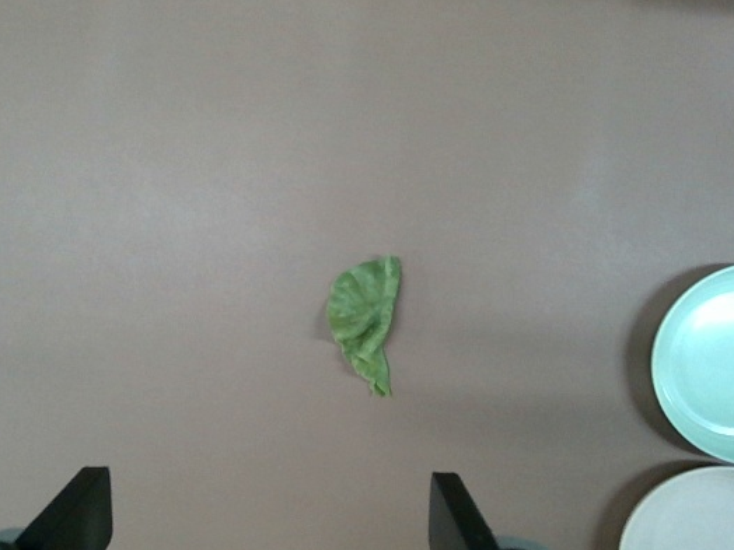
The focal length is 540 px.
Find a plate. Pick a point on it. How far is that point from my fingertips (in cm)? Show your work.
Where the fingertips would meet: at (271, 499), depth: about 16.4 cm
Plate: at (701, 347), depth: about 54.1 cm
Ahead = object depth - fingertip depth = 54.1 - 16.4 = 37.7 cm
Right of the fingertips: about 40.8 cm
Down from the fingertips: about -0.8 cm
Total distance = sqrt(ahead^2 + right^2 + down^2) = sqrt(37.7^2 + 40.8^2 + (-0.8)^2) = 55.6 cm
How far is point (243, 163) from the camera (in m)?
0.575
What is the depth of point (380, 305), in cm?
55.2
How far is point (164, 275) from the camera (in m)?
0.585
